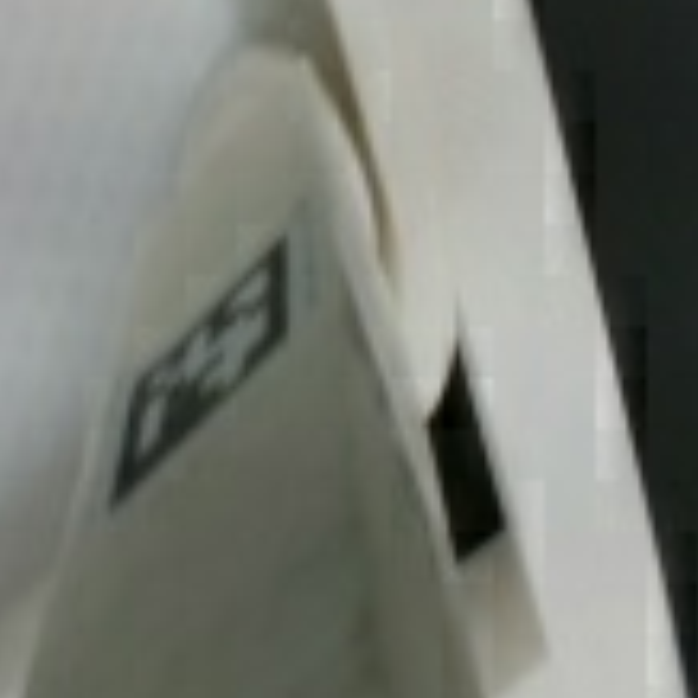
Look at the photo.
range to pixel column 368, row 112: 6.2 inches
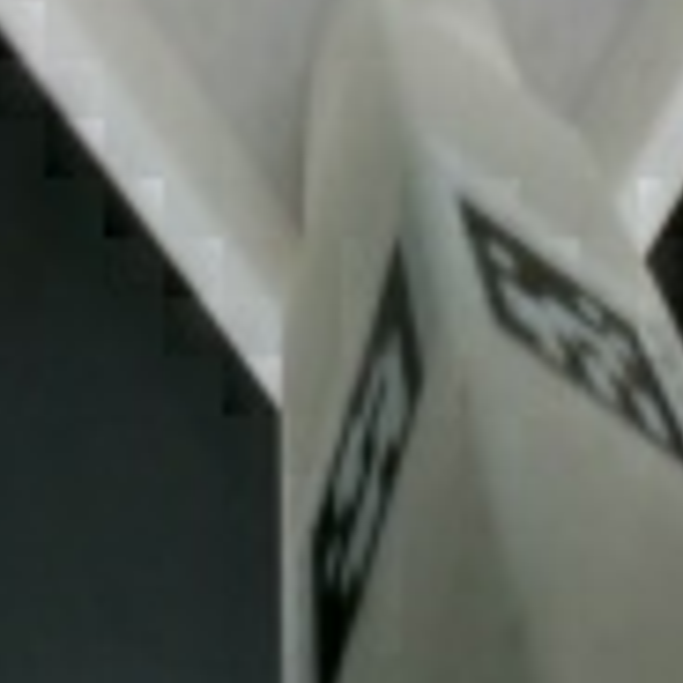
range to pixel column 434, row 219: 4.0 inches
